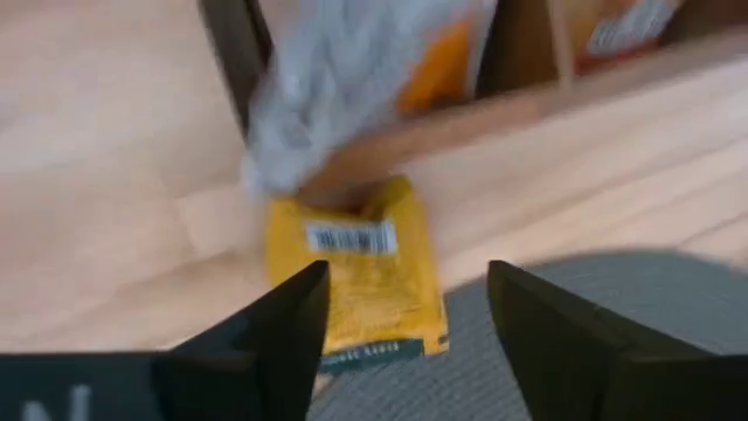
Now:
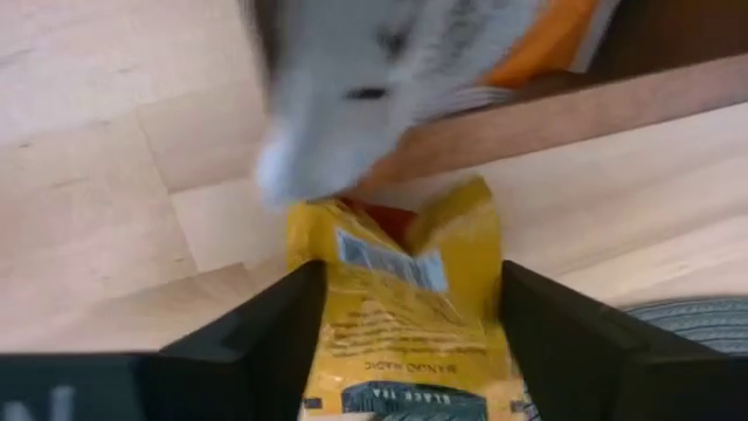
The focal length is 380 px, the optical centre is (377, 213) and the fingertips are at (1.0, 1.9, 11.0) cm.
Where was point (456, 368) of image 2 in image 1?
[401, 322]
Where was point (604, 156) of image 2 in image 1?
[499, 153]
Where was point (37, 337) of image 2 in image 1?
[74, 316]
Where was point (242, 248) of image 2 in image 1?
[232, 237]
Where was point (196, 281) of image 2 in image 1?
[199, 263]
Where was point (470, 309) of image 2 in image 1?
[411, 268]
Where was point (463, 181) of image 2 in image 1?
[391, 179]
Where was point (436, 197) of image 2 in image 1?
[372, 191]
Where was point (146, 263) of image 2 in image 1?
[158, 253]
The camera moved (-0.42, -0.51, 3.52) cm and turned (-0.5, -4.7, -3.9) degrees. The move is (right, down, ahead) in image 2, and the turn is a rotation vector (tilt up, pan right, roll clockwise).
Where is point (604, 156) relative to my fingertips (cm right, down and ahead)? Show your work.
Match in image 1: (499, 153)
Lens distortion: small
Without the rotation = (499, 153) rotated by (0.5, 4.7, 3.9) degrees = (539, 157)
Parallax in x = 539 - 604 = -65 px
Pixels from centre = 539 - 377 = 162 px
Depth = (focal length * move right - pixels from centre * move ahead) / parallax = (380 * (-0.42) - 162 * 3.52) / (-65) = (-159.6 - 570.24) / (-65) = -729.84 / (-65) = 11.2 cm
Right of the camera = (x - centre x) * depth / focal length = (604 - 377) * 11.2 / 380 = 6.7 cm
Down from the camera = (y - centre y) * depth / focal length = (156 - 213) * 11.2 / 380 = -1.7 cm
From the fingertips = (right, down, depth) - fingertips = (6.7, -1.7, 11.2) - (1.0, 1.9, 11.0) = (5.7, -3.6, 0.2) cm
Between the fingers? no
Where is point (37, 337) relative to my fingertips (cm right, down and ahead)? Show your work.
Match in image 1: (74, 316)
Lens distortion: small
Without the rotation = (74, 316) rotated by (0.5, 4.7, 3.9) degrees = (117, 288)
Parallax in x = 117 - 37 = 80 px
Pixels from centre = 117 - 377 = -260 px
Depth = (focal length * move right - pixels from centre * move ahead) / parallax = (380 * (-0.42) - (-260) * 3.52) / 80 = (-159.6 - (-915.2)) / 80 = 755.6 / 80 = 9.4 cm
Right of the camera ≈ -8.6 cm
Down from the camera ≈ 3.1 cm
From the fingertips = (right, down, depth) - fingertips = (-8.6, 3.1, 9.4) - (1.0, 1.9, 11.0) = (-9.6, 1.2, -1.6) cm
Between the fingers? no
